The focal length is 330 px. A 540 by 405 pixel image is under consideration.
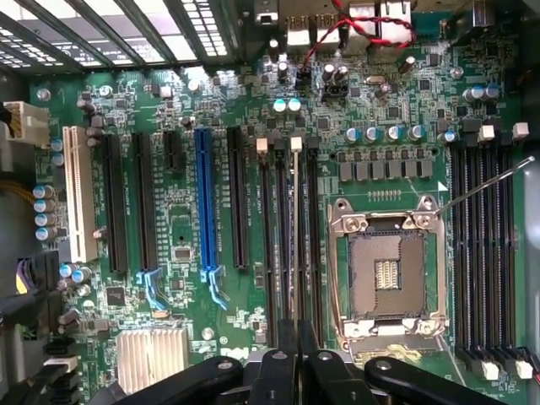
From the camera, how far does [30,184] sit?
220 mm

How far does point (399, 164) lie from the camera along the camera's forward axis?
8.31 inches

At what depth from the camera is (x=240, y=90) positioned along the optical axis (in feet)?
0.713

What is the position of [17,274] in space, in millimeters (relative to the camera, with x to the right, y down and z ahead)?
(-148, 40, 193)

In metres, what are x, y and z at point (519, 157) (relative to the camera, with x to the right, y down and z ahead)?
(0.162, -0.032, 0.213)

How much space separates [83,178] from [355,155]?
17.5 cm

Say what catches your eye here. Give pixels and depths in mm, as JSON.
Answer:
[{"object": "square metal processor socket", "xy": [388, 270], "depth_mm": 219}, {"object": "ram", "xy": [293, 245], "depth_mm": 218}]

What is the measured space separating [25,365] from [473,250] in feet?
0.997

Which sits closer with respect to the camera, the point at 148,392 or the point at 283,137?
the point at 148,392

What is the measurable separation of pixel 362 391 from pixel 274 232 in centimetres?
14.4

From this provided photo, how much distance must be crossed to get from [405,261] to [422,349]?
5.6 centimetres

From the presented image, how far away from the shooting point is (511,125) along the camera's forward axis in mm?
214

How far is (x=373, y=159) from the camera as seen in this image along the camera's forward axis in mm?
217

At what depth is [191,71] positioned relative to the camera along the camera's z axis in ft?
0.714

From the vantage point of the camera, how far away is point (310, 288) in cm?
22.0

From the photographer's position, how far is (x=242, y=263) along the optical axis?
0.214m

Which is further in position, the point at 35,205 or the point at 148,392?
the point at 35,205
